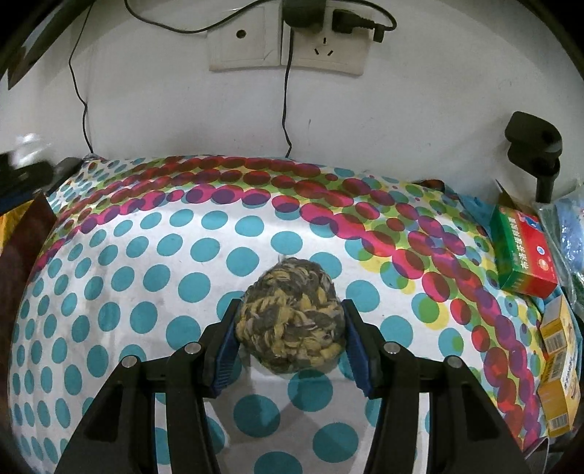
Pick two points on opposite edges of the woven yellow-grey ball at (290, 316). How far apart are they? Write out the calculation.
Physical span ≈ 4.7 cm
Endpoints: (236, 337), (337, 299)
Span in the image = √((337 − 236)² + (337 − 299)²) = 108 px
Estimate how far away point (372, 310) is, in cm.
13.7
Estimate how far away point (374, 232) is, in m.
0.185
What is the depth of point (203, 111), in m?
0.229
